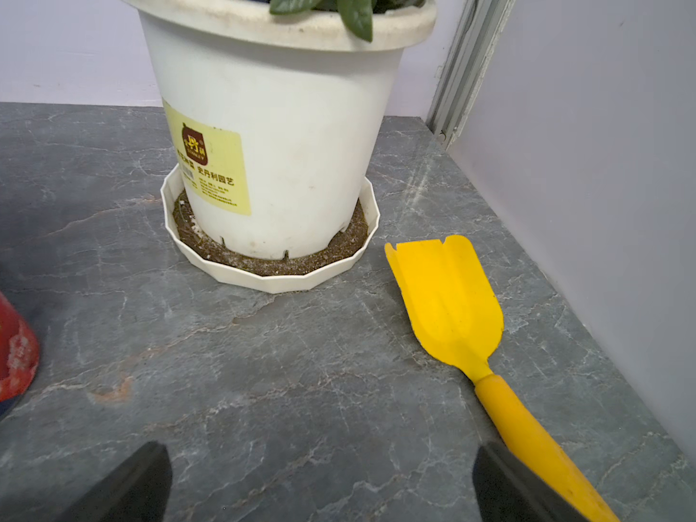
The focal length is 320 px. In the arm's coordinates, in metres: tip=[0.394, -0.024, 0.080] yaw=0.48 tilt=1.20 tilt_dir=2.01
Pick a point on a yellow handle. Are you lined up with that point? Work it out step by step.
Yellow handle: pixel (534, 448)
Where the gripper would land, going straight down: (302, 508)
Offset right in the picture ≈ 0.116 m
Offset up in the picture ≈ 0.025 m
Picture right, in the arm's axes = (cos(yaw), sin(yaw)) = (cos(0.48), sin(0.48)) = (0.887, 0.462)
Picture up, in the arm's axes = (-sin(yaw), cos(yaw)) = (-0.462, 0.887)
Move = offset right · picture right + offset up · picture up = 0.116 · (0.887, 0.462) + 0.025 · (-0.462, 0.887) = (0.091, 0.076) m
Target = tip + move = (0.394, -0.024) + (0.091, 0.076) = (0.485, 0.052) m
Distance to move = √(0.091² + 0.076²) = 0.119 m
Lined up (within 0.02 m)? 0.119 ≥ 0.02, so no
